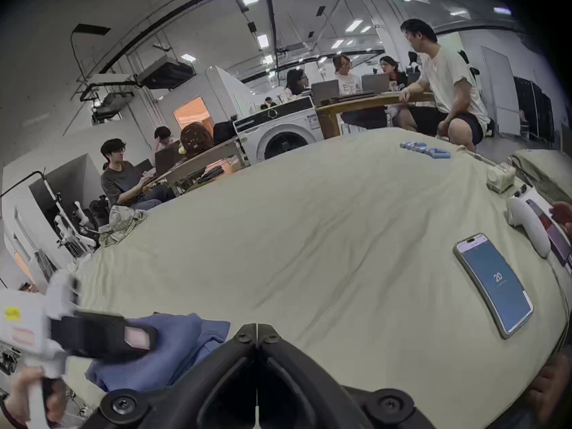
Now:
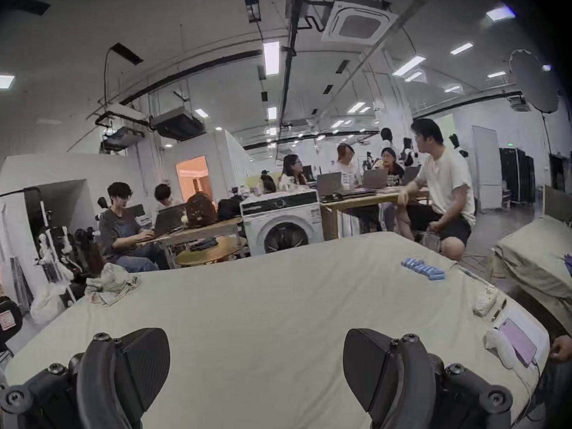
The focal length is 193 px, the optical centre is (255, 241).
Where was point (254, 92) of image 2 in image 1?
[239, 25]
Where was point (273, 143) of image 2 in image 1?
[272, 71]
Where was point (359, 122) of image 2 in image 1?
[363, 42]
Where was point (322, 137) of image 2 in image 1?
[324, 59]
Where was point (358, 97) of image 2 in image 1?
[355, 16]
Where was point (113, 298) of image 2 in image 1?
[122, 235]
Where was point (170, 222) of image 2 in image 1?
[170, 161]
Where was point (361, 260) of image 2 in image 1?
[357, 147]
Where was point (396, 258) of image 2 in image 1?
[395, 142]
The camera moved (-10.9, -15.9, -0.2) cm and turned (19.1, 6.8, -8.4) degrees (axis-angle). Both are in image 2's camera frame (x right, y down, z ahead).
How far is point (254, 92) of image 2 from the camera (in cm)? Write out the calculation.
Same point in image 1: (239, 25)
Lens distortion: too large to triangulate
Depth by eye ≈ 597.9 cm
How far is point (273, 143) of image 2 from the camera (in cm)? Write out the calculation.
Same point in image 1: (272, 71)
Lens distortion: too large to triangulate
Depth by eye ≈ 737.9 cm
